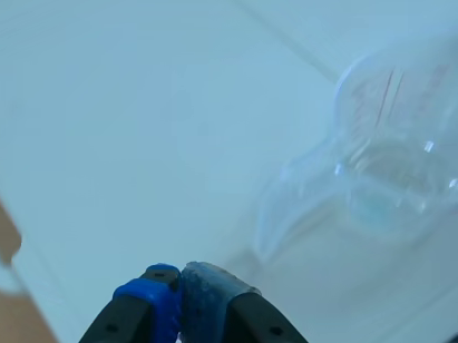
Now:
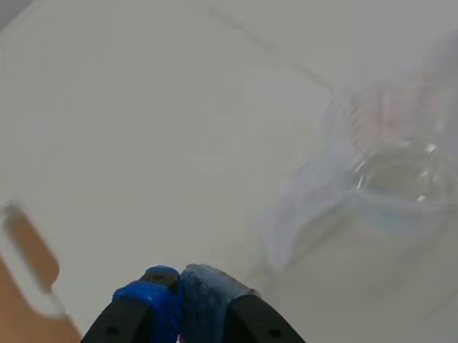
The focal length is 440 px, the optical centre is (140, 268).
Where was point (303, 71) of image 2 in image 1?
[301, 50]
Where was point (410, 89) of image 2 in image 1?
[409, 81]
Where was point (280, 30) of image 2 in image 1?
[278, 3]
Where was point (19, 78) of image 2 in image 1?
out of view
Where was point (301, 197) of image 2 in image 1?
[291, 184]
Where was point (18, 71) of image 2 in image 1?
out of view
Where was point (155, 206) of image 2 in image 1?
[133, 180]
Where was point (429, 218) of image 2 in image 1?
[420, 217]
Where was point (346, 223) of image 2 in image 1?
[336, 215]
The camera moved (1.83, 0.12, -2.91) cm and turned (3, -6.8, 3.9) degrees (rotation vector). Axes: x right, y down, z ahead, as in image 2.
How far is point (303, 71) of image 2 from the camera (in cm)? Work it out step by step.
In image 1: (301, 50)
Lens distortion: small
Without the rotation = (301, 50) rotated by (-3, 6.8, -3.9) degrees = (343, 56)
Disparity in x = 343 - 303 = 40 px
Pixels from centre = 343 - 140 = 203 px
Depth = (focal length * move right - pixels from centre * move ahead) / disparity = (440 * 1.83 - 203 * (-2.91)) / 40 = (805.2 - (-590.73)) / 40 = 1395.93 / 40 = 34.9 cm
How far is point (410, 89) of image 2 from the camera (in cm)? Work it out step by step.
In image 1: (409, 81)
Lens distortion: small
Without the rotation = (409, 81) rotated by (-3, 6.8, -3.9) degrees = (465, 73)
Disparity in x = 465 - 410 = 55 px
Pixels from centre = 465 - 140 = 325 px
Depth = (focal length * move right - pixels from centre * move ahead) / disparity = (440 * 1.83 - 325 * (-2.91)) / 55 = (805.2 - (-945.75)) / 55 = 1750.95 / 55 = 31.8 cm
